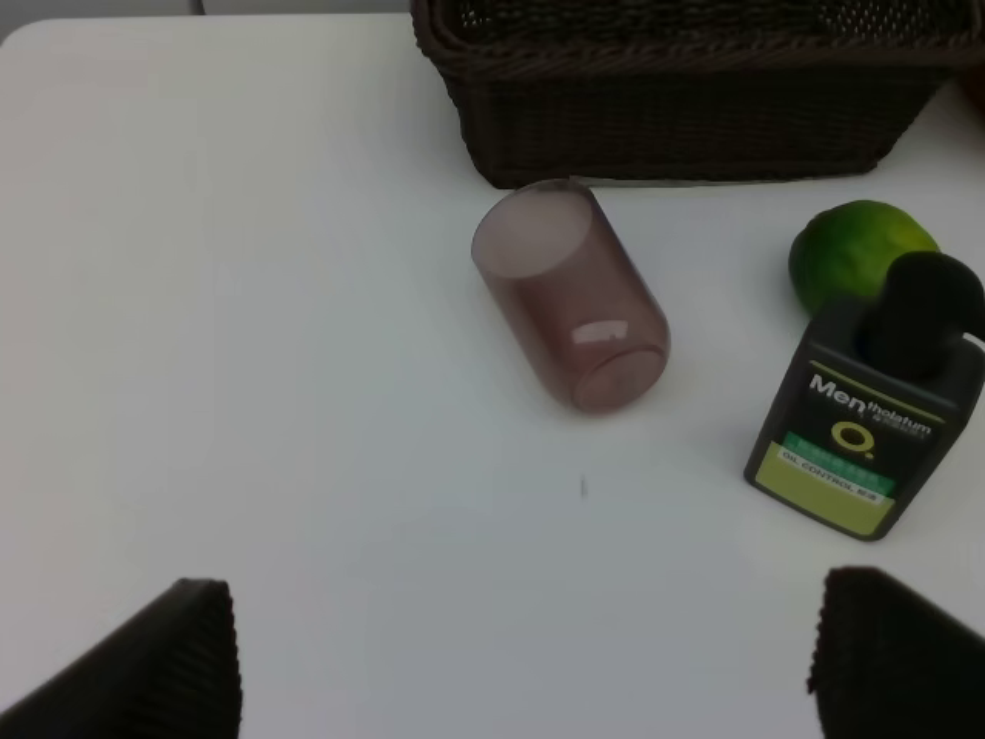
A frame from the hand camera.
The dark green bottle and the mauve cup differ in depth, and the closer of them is the dark green bottle.
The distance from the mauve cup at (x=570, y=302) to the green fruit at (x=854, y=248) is 14 cm.
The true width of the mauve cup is 6 cm.
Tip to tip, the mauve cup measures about 11 cm.
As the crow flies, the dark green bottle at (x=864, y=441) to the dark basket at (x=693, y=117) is 21 cm.
